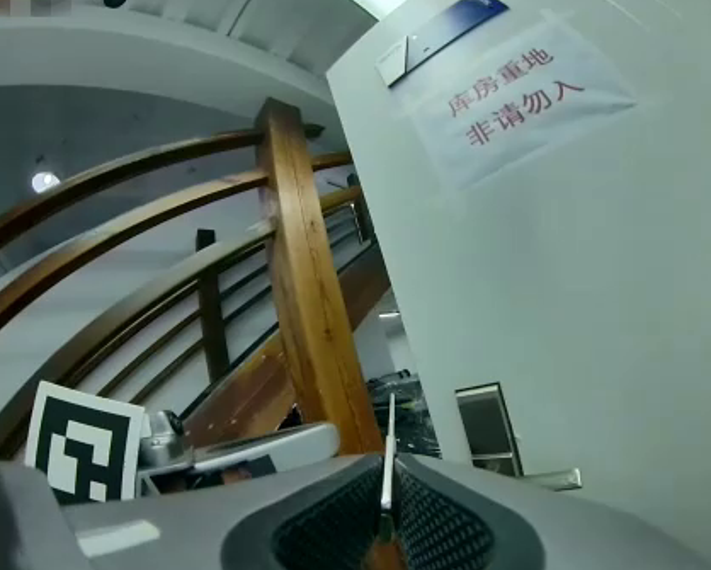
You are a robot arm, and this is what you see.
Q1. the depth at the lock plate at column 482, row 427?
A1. 30.2 cm or so.

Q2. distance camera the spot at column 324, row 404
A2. It's about 60.1 cm away.

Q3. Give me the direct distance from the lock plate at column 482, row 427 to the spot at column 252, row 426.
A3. About 57.3 cm.

